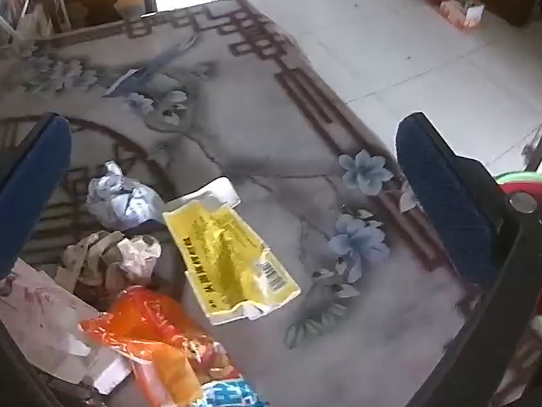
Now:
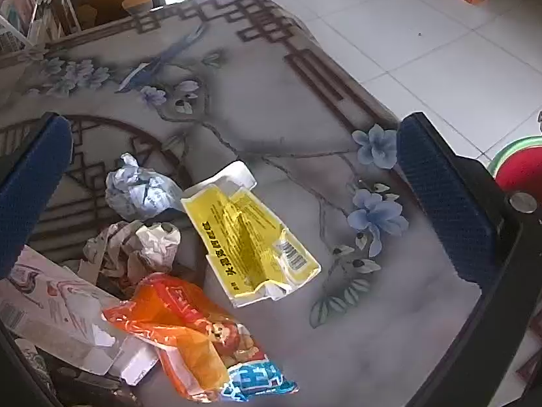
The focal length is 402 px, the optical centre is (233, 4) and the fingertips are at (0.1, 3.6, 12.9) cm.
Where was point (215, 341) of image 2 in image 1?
[191, 357]
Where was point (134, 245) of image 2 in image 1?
[114, 257]
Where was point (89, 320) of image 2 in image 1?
[64, 329]
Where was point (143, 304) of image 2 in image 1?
[121, 317]
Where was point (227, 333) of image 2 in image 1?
[203, 350]
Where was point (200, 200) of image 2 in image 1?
[182, 215]
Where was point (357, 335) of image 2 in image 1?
[332, 359]
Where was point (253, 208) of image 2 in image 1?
[235, 225]
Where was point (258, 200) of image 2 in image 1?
[240, 218]
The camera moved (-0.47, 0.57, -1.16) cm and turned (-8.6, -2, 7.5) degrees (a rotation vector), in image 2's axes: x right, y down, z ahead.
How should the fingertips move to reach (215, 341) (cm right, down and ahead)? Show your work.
In image 1: (191, 357)
Lens distortion: too large to triangulate
Estimated depth ≈ 19.1 cm
Right of the camera ≈ -1.1 cm
Down from the camera ≈ 21.7 cm
Offset = (right, down, depth) - fingertips = (-1.1, 21.7, 19.1) - (0.1, 3.6, 12.9) = (-1.2, 18.1, 6.2) cm
Between the fingers? no
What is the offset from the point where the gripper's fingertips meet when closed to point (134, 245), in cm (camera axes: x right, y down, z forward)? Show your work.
In image 1: (114, 257)
Lens distortion: too large to triangulate
Estimated depth ≈ 26.4 cm
Right of the camera ≈ -7.7 cm
Down from the camera ≈ 18.7 cm
Offset = (right, down, depth) - fingertips = (-7.7, 18.7, 26.4) - (0.1, 3.6, 12.9) = (-7.8, 15.1, 13.5) cm
Between the fingers? no
